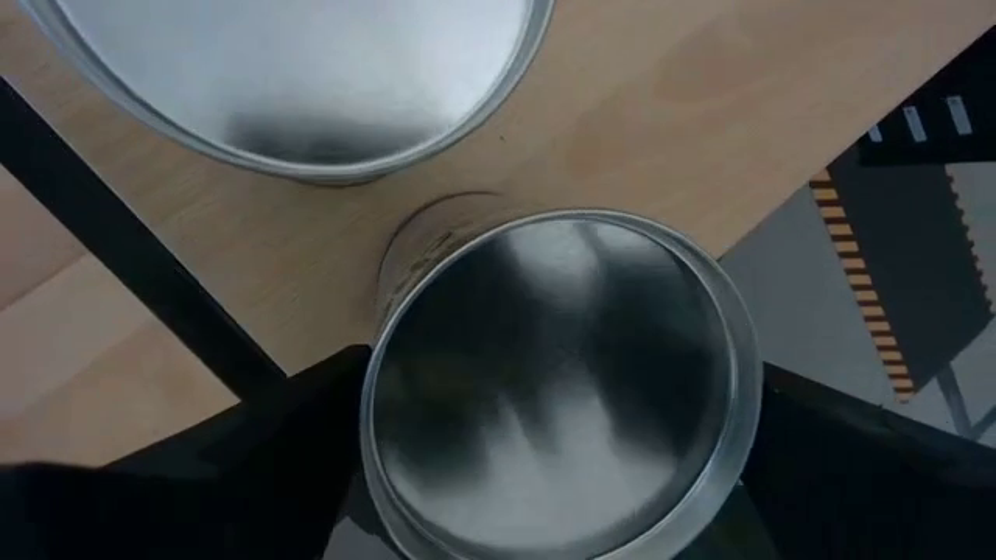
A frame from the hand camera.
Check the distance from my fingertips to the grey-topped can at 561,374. ~11 millimetres.
